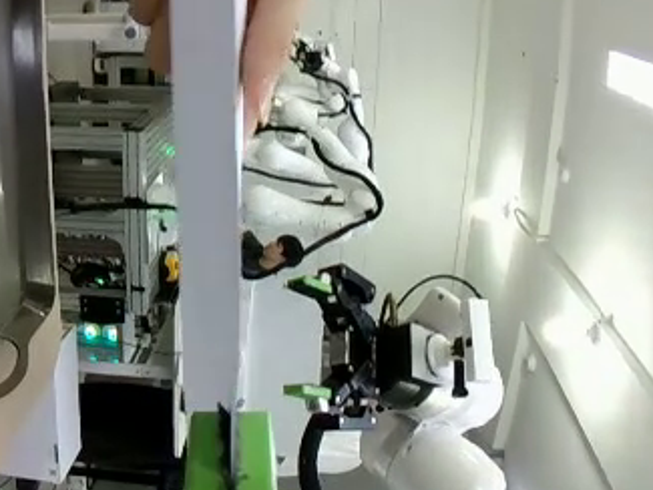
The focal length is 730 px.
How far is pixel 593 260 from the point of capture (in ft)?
11.926

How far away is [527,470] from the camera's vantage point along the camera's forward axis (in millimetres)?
4161

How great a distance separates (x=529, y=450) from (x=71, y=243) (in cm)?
300.4

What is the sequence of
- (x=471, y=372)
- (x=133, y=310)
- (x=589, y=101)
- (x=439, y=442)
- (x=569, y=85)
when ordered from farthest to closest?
1. (x=569, y=85)
2. (x=589, y=101)
3. (x=133, y=310)
4. (x=439, y=442)
5. (x=471, y=372)

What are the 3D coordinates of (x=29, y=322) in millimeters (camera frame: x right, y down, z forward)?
(-310, 83, 716)

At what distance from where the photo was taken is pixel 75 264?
2527 millimetres

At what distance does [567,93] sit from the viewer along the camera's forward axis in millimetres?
4045

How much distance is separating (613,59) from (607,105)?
0.812 feet

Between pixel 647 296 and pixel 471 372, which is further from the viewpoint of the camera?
pixel 647 296

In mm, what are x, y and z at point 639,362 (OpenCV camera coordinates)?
(1416, 521, 3027)

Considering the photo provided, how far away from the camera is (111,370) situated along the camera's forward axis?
8.909 ft

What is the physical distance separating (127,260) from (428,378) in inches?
67.02

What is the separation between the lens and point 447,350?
66.6cm

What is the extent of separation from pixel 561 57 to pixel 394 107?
151.4cm

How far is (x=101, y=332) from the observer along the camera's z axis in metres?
2.774

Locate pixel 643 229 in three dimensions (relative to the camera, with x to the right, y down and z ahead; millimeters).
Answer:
(1458, -61, 3110)

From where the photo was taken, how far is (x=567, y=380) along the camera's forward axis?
373.9cm

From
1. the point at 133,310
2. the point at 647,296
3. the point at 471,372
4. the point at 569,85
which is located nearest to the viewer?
the point at 471,372

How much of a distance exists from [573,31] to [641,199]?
127.3cm

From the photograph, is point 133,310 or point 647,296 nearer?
point 133,310

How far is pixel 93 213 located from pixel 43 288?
1473 mm

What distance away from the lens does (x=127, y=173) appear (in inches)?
82.01

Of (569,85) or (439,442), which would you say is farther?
(569,85)
